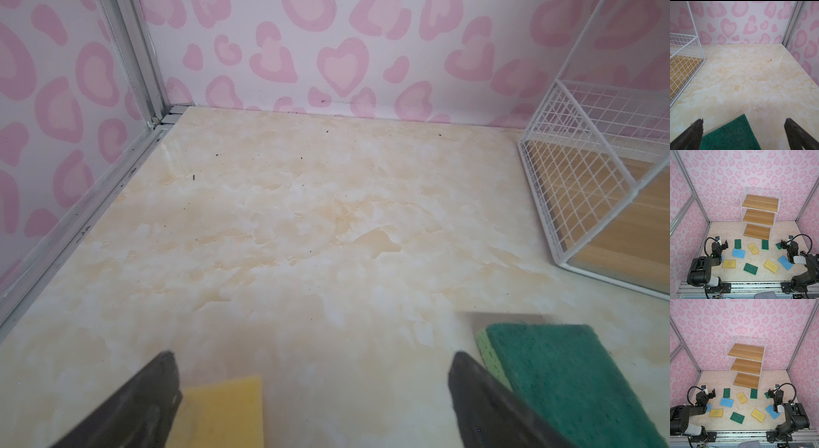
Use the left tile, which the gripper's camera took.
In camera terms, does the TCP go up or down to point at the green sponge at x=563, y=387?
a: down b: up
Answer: a
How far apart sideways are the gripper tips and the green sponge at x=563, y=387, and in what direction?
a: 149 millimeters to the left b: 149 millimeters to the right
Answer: b
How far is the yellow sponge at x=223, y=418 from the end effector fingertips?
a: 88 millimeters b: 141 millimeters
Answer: a
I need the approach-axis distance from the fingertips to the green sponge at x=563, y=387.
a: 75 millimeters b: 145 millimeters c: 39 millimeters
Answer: c
